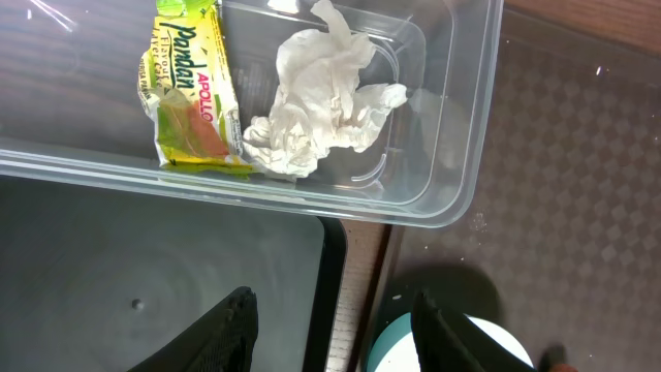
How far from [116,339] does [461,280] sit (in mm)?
260

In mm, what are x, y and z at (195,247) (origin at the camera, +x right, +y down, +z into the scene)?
(-99, 44, 240)

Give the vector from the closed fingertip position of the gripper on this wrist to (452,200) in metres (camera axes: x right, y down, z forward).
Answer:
(0.056, -0.027, 0.058)

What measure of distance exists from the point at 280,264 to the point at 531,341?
217 millimetres

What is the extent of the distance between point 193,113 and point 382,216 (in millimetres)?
146

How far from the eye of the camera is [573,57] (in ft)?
0.885

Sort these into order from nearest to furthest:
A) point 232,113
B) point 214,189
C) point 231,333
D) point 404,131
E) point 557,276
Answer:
point 231,333, point 214,189, point 232,113, point 404,131, point 557,276

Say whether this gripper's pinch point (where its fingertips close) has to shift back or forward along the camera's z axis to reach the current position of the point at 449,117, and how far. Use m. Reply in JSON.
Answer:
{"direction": "forward", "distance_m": 0.078}

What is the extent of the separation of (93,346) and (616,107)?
1.459 feet

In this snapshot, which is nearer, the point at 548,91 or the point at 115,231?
the point at 115,231

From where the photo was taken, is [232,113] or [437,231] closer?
[232,113]

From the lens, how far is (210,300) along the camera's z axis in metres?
0.243

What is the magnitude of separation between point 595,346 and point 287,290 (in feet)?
0.871

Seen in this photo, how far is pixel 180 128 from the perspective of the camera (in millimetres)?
215

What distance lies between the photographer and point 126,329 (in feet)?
0.777

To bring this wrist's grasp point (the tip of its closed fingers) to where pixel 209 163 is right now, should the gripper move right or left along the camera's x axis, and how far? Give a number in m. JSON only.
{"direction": "left", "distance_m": 0.078}

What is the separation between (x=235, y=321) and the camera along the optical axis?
0.079 metres

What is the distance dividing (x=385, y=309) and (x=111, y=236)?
20.7cm

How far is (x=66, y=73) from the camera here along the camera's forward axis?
8.90 inches

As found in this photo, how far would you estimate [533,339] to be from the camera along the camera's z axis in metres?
0.275

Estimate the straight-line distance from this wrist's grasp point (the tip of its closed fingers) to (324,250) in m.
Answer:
0.157

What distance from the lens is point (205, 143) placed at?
21.9 centimetres

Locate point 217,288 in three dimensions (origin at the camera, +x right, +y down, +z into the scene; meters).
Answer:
(-0.084, 0.074, 0.243)

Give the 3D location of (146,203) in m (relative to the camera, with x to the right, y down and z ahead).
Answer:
(-0.132, 0.012, 0.235)

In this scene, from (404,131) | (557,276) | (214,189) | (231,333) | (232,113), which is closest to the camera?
(231,333)

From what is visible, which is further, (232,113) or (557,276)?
(557,276)

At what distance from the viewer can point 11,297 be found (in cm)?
22.7
